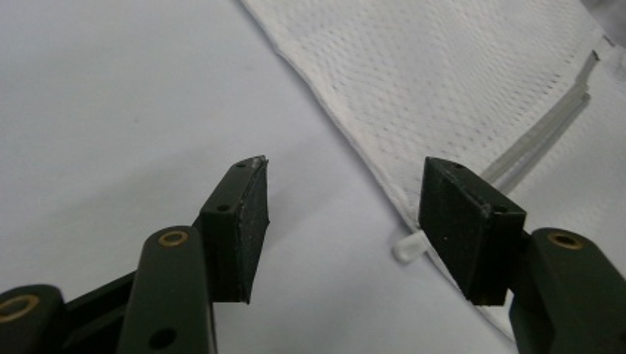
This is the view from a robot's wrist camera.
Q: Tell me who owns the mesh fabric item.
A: I can't tell who owns the mesh fabric item from a photo.
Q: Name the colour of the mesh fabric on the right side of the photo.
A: The mesh fabric is white.
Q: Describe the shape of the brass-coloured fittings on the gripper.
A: They are round, like small rings.
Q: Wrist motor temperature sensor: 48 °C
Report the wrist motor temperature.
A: 48 °C
Q: What's the range from the camera to the bag located at (x=456, y=81) in cm?
A: About 20.3 centimetres
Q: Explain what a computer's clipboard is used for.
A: A clipboard temporarily holds copied or cut data so it can be pasted elsewhere.
